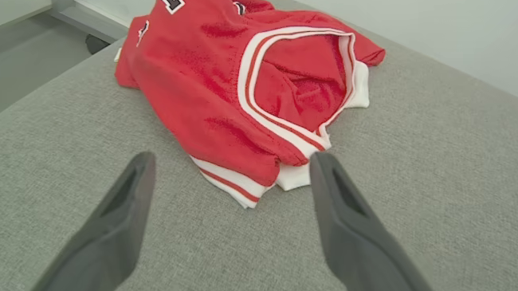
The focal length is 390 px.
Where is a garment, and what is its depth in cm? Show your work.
Location: (237, 79)
Opposite edges: (153, 8), (330, 141)
Size in pixels = √((330 - 153)² + (141 - 8)²) = 221 px
True size ≈ 15.7 cm
Distance = focal length × true size / size in pixels = 390 × 15.7 / 221 = 27.7 cm
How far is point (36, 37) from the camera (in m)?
0.908
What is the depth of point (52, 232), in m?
0.225
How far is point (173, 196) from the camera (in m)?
0.248
